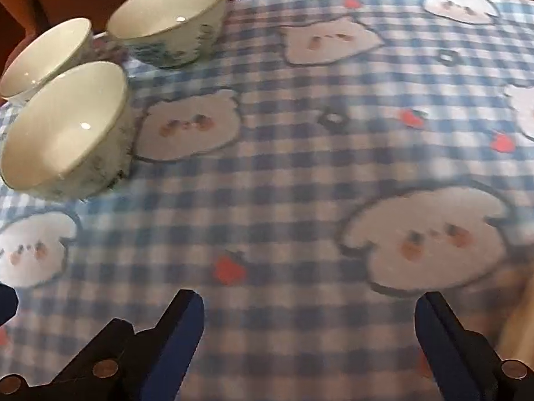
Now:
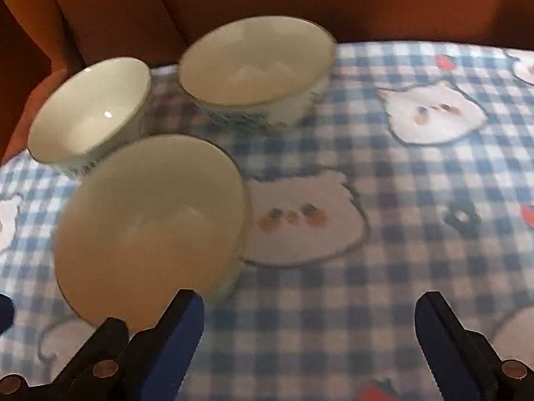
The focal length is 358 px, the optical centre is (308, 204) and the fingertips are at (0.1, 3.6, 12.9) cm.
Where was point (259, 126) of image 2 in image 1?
[163, 55]
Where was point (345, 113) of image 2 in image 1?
[248, 46]
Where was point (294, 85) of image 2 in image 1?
[187, 19]
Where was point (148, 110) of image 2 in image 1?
[88, 53]
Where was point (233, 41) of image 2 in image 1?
out of view
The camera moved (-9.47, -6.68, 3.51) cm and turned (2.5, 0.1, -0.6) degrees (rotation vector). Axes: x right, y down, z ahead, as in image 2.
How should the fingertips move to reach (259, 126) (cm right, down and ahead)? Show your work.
Same point in image 1: (163, 55)
Lens distortion: too large to triangulate
Depth ~ 25.7 cm
Right of the camera = (x - centre x) * depth / focal length = (259 - 308) * 25.7 / 358 = -3.5 cm
Down from the camera = (y - centre y) * depth / focal length = (126 - 204) * 25.7 / 358 = -5.6 cm
From the fingertips = (right, down, depth) - fingertips = (-3.5, -5.6, 25.7) - (0.1, 3.6, 12.9) = (-3.6, -9.2, 12.8) cm
Between the fingers? no
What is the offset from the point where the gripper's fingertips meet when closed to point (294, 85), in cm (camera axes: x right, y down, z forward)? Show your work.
Same point in image 1: (187, 19)
Lens distortion: too large to triangulate
Depth ~ 29.3 cm
Right of the camera ~ -1.2 cm
Down from the camera ~ -10.1 cm
From the fingertips = (right, down, depth) - fingertips = (-1.2, -10.1, 29.3) - (0.1, 3.6, 12.9) = (-1.3, -13.7, 16.4) cm
Between the fingers? no
